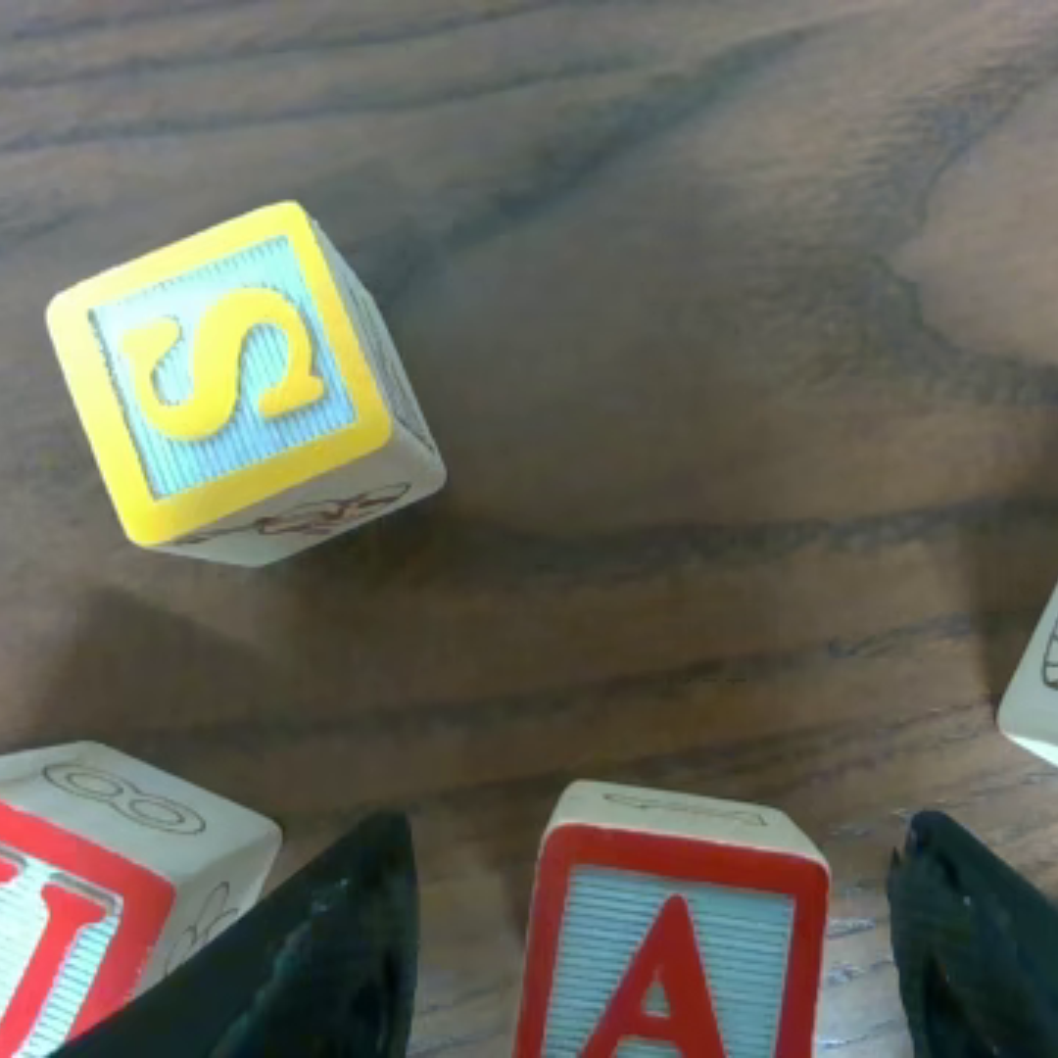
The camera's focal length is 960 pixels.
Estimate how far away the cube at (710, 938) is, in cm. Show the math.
True size ≈ 2.9 cm
Endpoints: (533, 916), (822, 952)
Apparent size = √((822 - 533)² + (952 - 916)²) = 291 px
Depth = focal length × true size / apparent size = 960 × 2.9 / 291 = 9.6 cm
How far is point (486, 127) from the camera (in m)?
0.137
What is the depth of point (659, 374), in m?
0.133
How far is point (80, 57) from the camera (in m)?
0.137
